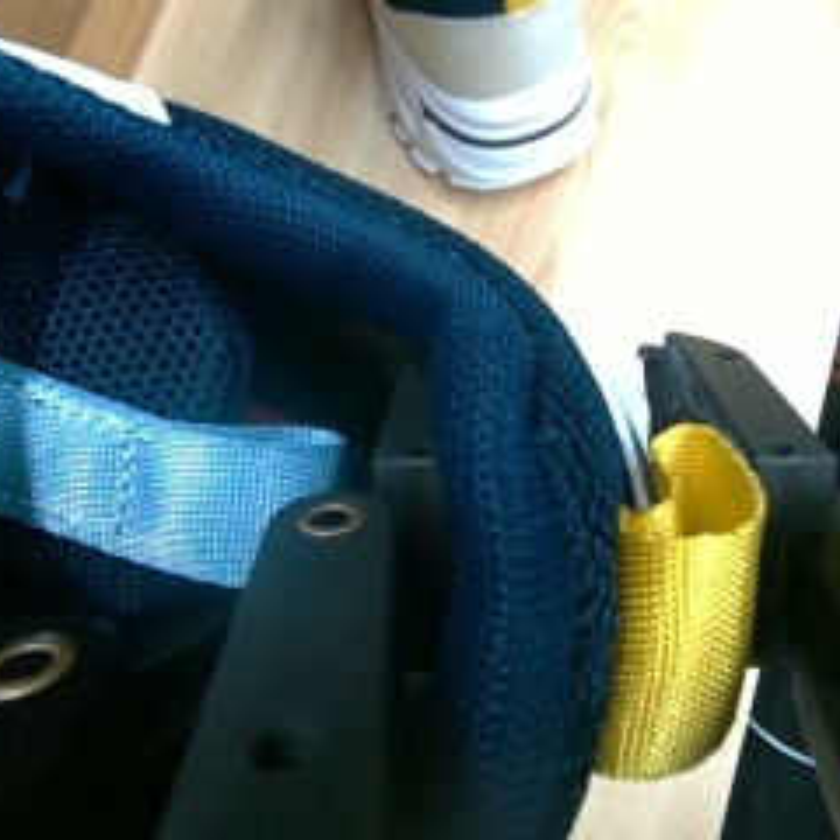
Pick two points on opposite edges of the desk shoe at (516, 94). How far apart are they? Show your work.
Actual size ≈ 8.1 cm
Opposite edges: (383, 94), (593, 94)
Apparent size = 593 − 383 = 210 px
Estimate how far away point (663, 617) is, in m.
0.077
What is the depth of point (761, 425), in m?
0.087
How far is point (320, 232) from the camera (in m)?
0.089
